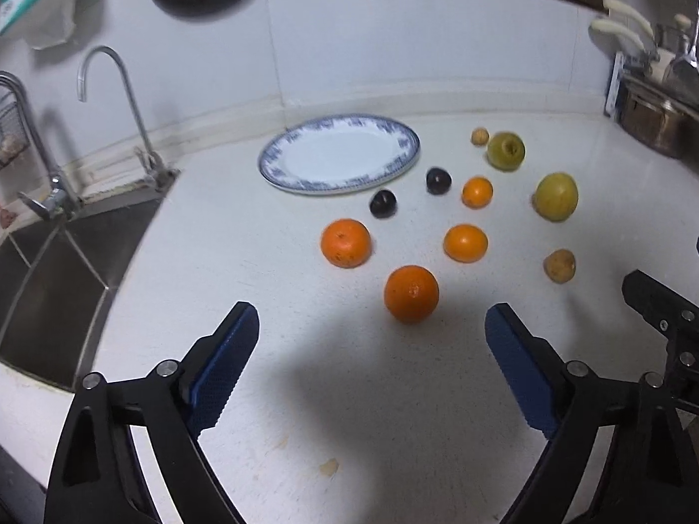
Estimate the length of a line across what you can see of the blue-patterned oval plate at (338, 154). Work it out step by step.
Actual size ≈ 21.3 cm
Edge pixels: (258, 164), (419, 144)
Size in pixels = √((419 − 258)² + (164 − 144)²) = 162 px
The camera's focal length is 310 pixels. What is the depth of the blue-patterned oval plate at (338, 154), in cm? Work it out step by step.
Distance from the camera = focal length × actual size / size in pixels = 310 × 21.3 / 162 = 40.8 cm
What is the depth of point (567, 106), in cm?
52.0
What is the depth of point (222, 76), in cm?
41.7
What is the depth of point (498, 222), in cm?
28.6
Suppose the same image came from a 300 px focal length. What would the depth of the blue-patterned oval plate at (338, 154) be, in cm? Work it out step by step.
Distance from the camera = focal length × actual size / size in pixels = 300 × 21.3 / 162 = 39.4 cm
